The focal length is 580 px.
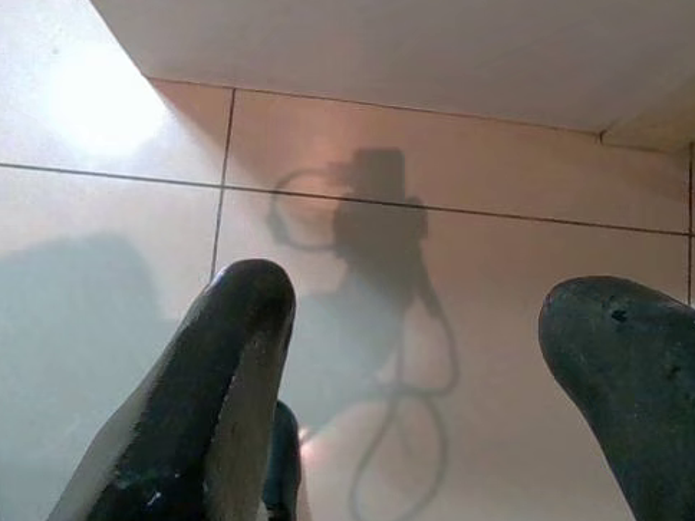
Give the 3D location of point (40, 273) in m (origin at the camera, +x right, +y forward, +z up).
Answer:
(-0.337, 0.660, -0.015)

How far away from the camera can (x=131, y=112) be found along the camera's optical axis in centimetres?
67.6

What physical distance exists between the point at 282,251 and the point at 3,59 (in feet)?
1.247

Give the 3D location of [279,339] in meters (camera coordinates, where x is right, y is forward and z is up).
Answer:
(-0.011, 0.098, -0.013)

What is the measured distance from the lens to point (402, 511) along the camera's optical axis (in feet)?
2.133

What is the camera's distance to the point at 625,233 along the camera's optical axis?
2.262ft

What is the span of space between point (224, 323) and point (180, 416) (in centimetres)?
1.7

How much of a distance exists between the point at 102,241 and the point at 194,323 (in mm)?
637

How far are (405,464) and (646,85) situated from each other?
1.577ft

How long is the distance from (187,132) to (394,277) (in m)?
0.291

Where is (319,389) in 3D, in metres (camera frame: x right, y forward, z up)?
(-0.030, 0.661, -0.148)

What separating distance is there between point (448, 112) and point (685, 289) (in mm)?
366

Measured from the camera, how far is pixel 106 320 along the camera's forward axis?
659 mm

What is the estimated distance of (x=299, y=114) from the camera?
0.684 metres

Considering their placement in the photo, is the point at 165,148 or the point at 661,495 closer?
the point at 661,495

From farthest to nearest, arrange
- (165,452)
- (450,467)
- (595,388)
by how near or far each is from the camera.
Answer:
(450,467) > (595,388) > (165,452)

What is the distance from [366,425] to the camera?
658 mm

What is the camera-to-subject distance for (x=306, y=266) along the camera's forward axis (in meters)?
0.669

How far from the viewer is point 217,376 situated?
0.223ft

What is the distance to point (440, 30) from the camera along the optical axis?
514 millimetres

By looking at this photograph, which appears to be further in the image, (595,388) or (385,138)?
(385,138)

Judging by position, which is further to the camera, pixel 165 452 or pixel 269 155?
pixel 269 155

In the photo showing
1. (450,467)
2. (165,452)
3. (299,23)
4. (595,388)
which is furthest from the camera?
(450,467)
